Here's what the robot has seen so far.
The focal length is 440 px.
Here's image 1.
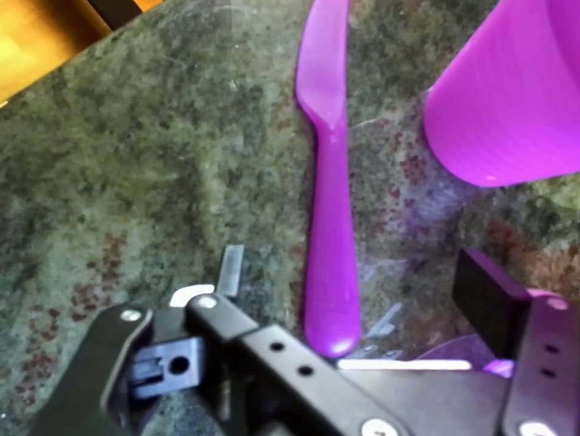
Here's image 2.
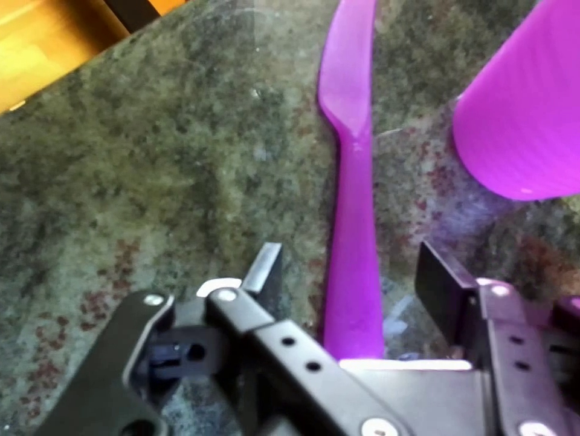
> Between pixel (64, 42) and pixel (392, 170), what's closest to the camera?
Pixel (392, 170).
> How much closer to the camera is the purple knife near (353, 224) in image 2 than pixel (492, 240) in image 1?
0.028 m.
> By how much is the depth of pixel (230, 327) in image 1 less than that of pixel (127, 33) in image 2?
1.028 m.
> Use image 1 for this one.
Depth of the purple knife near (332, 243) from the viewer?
0.181 m.
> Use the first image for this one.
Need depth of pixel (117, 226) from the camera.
0.165 m.
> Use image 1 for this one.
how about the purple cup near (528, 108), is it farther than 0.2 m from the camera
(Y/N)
N.
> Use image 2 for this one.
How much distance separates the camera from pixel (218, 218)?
0.167 m.
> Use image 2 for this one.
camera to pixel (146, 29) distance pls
0.180 m.
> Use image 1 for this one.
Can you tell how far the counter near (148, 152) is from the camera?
0.174 m.
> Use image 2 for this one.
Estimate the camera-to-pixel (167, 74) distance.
0.175 m.
